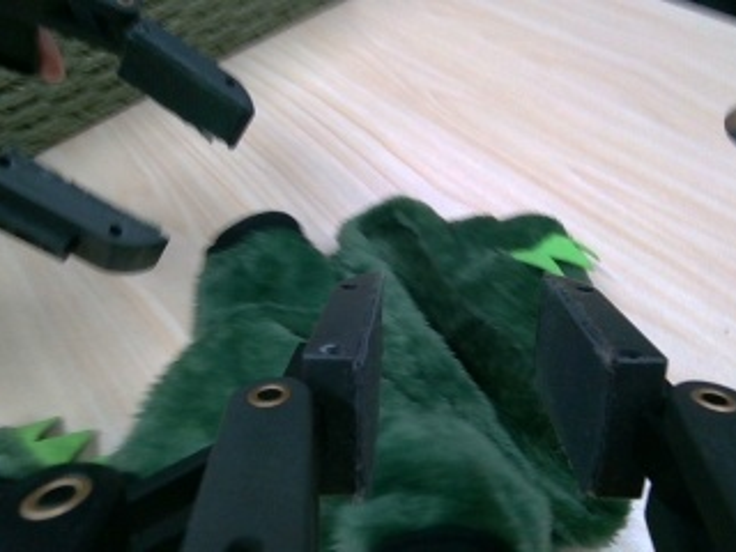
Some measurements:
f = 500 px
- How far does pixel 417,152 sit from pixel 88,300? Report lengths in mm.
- 177 millimetres.
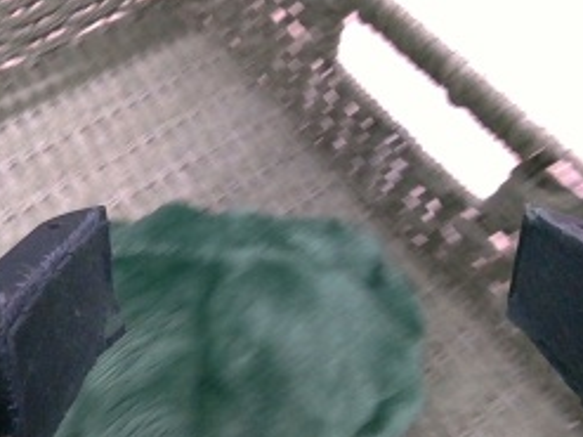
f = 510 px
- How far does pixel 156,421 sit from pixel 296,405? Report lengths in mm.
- 39 millimetres.
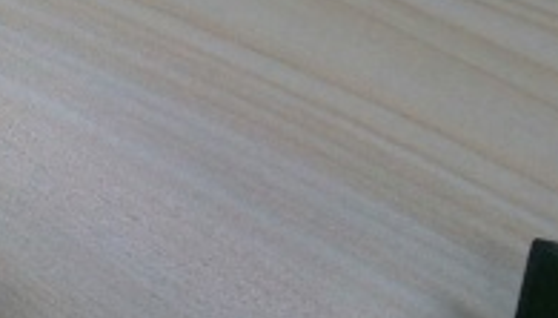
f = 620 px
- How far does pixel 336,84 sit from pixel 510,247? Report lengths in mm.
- 44 millimetres.
